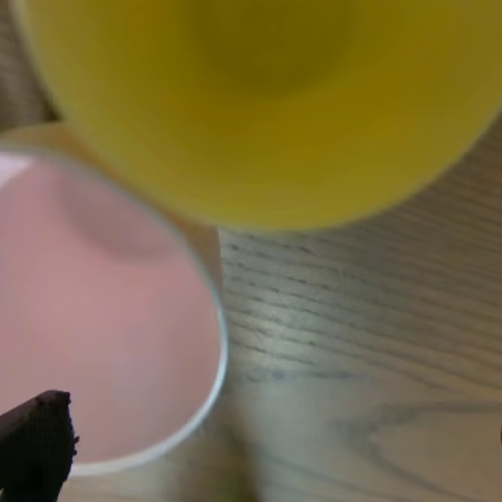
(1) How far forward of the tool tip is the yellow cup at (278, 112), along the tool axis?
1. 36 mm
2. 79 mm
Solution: 2
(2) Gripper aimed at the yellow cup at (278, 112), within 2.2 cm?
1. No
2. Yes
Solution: 1
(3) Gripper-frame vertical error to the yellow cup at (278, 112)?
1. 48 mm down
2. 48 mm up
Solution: 2
